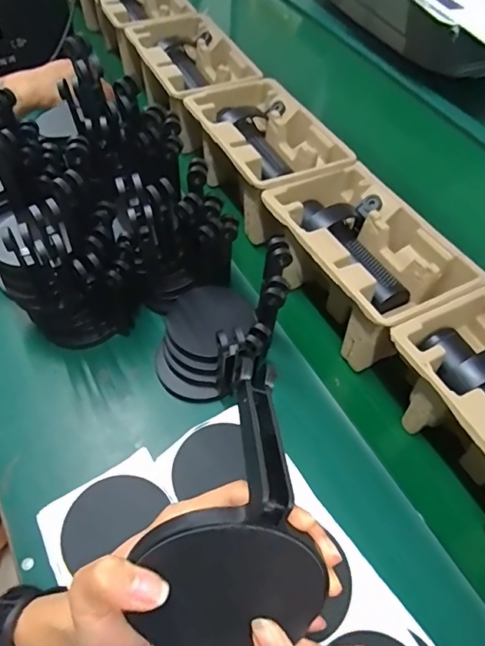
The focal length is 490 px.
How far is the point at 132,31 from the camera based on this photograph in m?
0.793

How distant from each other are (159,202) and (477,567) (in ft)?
1.584

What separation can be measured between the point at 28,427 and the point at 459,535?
0.455 metres

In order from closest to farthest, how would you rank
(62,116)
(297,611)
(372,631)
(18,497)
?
(297,611)
(372,631)
(18,497)
(62,116)

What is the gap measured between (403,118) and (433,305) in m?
0.978

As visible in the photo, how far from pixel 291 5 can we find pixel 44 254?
1111 mm

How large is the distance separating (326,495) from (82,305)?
34.1cm

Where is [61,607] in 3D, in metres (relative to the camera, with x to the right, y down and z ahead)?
(-0.106, 0.167, 0.277)

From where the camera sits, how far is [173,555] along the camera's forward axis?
22.5cm

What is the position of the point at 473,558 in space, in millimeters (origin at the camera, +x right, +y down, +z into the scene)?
(232, 239, 493)

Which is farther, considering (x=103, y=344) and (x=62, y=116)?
(x=62, y=116)

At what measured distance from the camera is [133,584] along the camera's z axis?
0.686 ft

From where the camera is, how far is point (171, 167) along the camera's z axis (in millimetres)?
595

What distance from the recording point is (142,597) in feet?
0.685

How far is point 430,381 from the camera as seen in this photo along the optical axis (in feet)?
1.438

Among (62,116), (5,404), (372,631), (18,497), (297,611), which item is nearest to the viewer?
(297,611)

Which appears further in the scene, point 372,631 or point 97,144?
point 97,144

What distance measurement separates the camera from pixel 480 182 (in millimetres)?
1262

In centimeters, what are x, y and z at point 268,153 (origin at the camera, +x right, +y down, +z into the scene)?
(3.4, -22.6, 65.9)

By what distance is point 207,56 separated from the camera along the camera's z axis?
2.614 feet

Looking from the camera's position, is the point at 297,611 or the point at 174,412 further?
the point at 174,412

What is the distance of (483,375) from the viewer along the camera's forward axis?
44.4 cm

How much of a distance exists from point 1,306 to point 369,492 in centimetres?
47.6
